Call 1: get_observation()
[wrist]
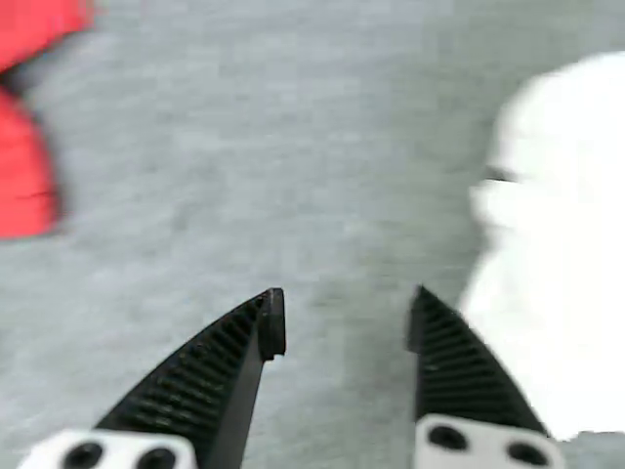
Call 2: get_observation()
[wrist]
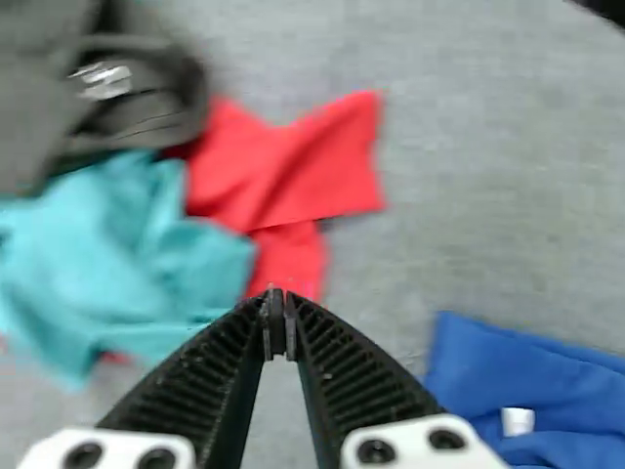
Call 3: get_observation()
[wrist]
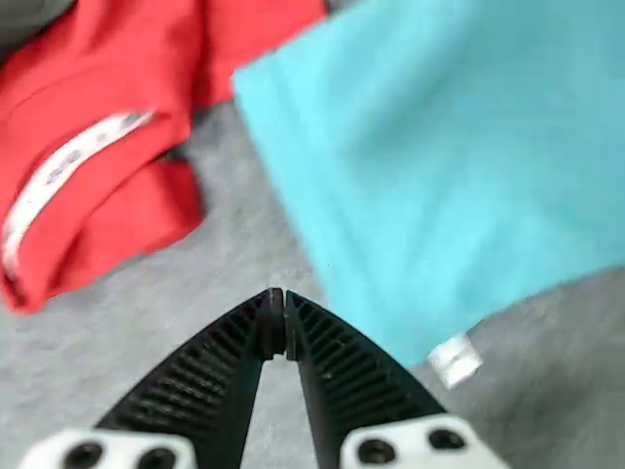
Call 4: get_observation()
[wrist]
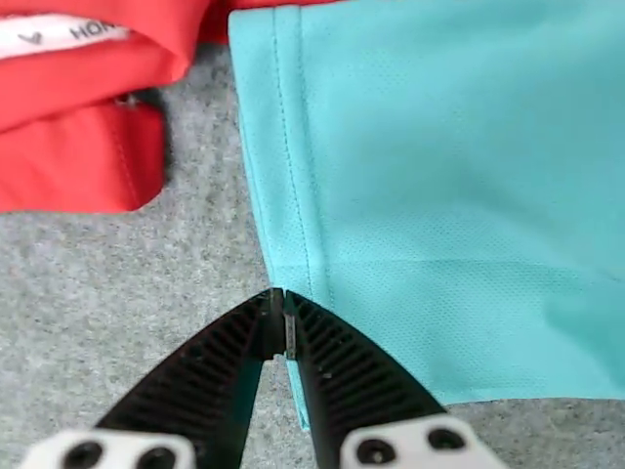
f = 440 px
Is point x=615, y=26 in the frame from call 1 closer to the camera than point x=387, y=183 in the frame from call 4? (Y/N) N
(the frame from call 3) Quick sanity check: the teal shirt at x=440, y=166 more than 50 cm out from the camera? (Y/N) N
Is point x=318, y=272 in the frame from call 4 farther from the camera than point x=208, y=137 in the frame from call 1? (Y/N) N
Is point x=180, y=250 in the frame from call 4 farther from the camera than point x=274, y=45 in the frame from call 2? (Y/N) N
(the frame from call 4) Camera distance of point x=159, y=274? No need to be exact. 17 cm
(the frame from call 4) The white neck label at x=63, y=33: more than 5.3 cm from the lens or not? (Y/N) Y
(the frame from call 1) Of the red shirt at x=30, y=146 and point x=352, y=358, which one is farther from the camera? point x=352, y=358
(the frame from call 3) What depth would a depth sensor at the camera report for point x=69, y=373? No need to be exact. 25 cm
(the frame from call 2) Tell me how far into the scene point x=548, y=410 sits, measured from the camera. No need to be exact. 29 cm
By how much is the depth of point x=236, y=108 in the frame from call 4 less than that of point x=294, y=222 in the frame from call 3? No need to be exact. 7 cm
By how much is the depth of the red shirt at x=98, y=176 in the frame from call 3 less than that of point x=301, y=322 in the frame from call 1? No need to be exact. 4 cm
